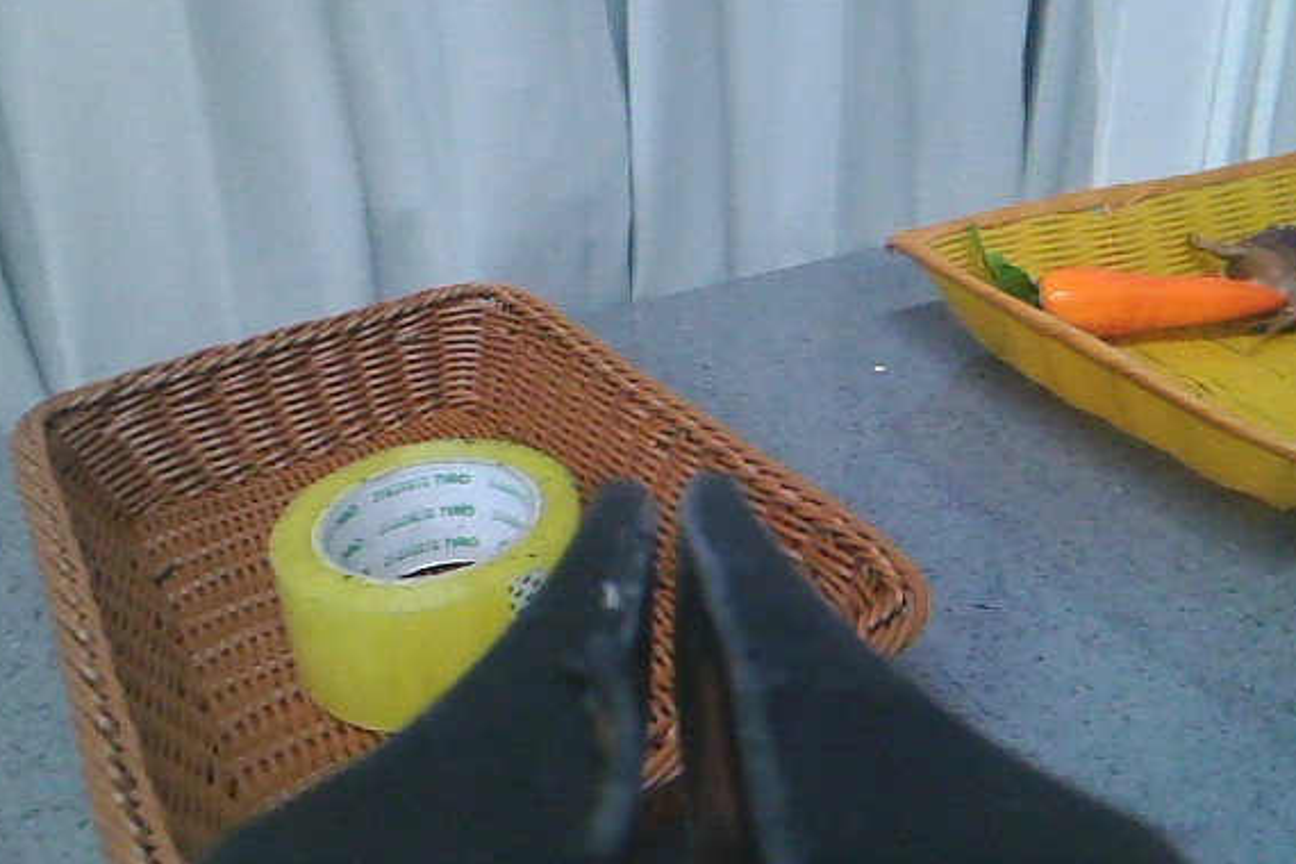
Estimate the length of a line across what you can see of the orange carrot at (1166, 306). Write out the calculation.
True size ≈ 12.4 cm
Opposite edges: (1041, 297), (1261, 313)
Apparent size = √((1261 - 1041)² + (313 - 297)²) = 221 px
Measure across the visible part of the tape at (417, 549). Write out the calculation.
True size ≈ 11.3 cm
Opposite edges: (298, 666), (518, 446)
Apparent size = √((518 - 298)² + (666 - 446)²) = 311 px
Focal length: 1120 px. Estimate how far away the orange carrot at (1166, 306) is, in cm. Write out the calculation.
Depth = focal length · true size / apparent size = 1120 · 12.4 / 221 = 62.8 cm
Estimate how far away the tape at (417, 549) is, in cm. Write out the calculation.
Depth = focal length · true size / apparent size = 1120 · 11.3 / 311 = 40.7 cm
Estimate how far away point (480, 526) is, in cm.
44.2
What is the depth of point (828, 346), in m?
0.680
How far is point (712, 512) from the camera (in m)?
0.101
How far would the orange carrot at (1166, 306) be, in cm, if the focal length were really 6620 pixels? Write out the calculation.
Depth = focal length · true size / apparent size = 6620 · 12.4 / 221 = 371.4 cm
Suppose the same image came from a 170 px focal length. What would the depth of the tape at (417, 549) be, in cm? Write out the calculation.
Depth = focal length · true size / apparent size = 170 · 11.3 / 311 = 6.2 cm
